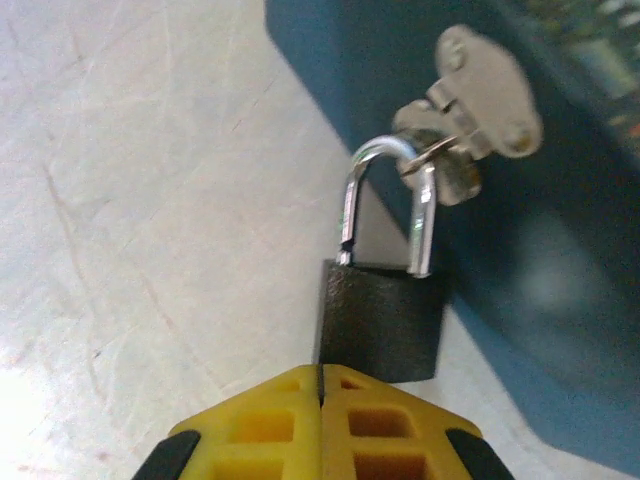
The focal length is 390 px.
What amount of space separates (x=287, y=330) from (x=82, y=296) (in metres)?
0.057

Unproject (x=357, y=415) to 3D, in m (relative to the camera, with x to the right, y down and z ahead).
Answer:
(0.008, 0.032, 0.071)

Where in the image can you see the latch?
(480, 99)

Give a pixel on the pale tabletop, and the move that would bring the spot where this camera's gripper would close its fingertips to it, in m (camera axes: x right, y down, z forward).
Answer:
(149, 200), offset (-0.050, -0.047, 0.023)

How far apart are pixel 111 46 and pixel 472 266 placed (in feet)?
0.425

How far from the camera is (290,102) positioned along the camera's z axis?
5.05 inches

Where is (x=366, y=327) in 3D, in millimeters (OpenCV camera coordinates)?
(12, 21, 94)

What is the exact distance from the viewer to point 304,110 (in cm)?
12.8

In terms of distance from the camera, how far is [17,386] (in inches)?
3.93

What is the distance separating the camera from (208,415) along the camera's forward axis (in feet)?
0.225

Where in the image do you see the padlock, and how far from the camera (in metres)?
(379, 322), 0.095 metres

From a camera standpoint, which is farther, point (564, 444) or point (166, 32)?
point (166, 32)

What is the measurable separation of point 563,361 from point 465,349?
32 millimetres

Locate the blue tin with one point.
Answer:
[559, 320]

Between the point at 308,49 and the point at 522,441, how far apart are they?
0.127m

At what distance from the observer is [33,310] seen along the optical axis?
105mm

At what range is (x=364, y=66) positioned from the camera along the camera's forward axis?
0.095 metres

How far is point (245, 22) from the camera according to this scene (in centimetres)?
13.4

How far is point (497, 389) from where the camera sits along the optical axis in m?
0.111
